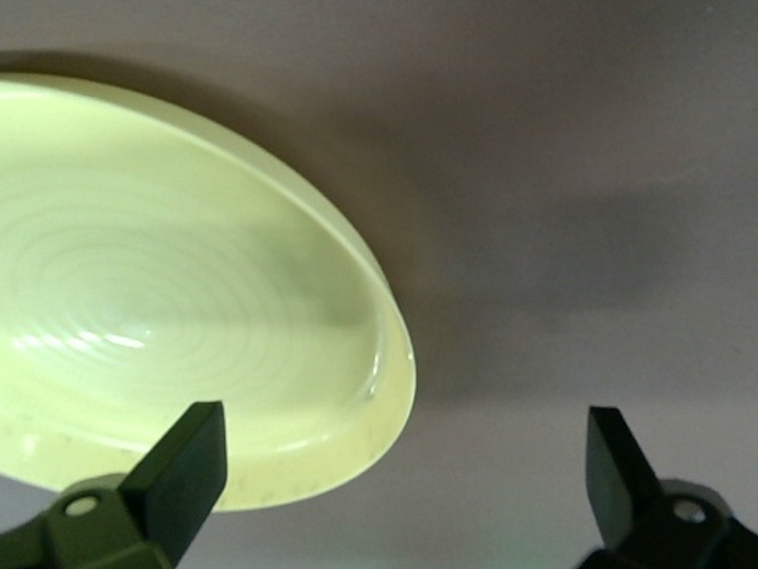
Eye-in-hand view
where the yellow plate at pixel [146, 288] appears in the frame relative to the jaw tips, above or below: above
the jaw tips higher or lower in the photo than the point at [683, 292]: lower
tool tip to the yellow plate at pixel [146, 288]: 9.3 centimeters
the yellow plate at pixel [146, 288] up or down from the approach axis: up
